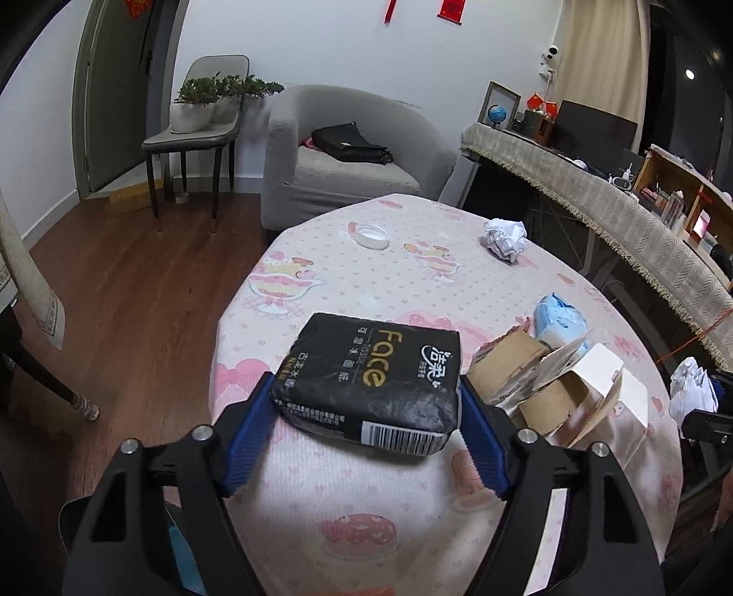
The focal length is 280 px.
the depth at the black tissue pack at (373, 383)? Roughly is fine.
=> Looks like 0.10 m.
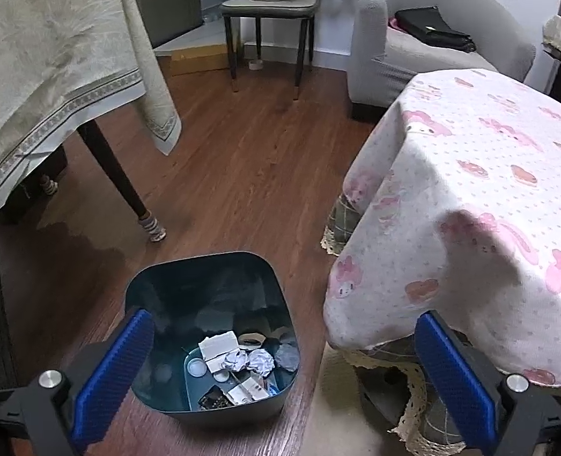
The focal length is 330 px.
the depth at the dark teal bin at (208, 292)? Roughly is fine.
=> Looks like 0.54 m.
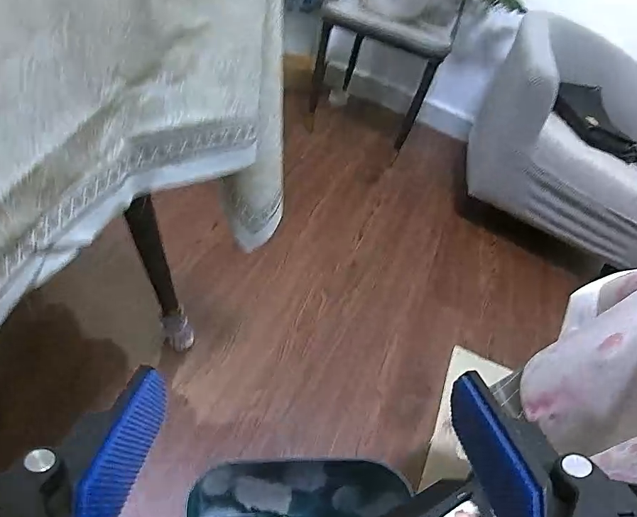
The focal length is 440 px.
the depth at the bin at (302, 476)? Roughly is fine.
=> Looks like 0.42 m.
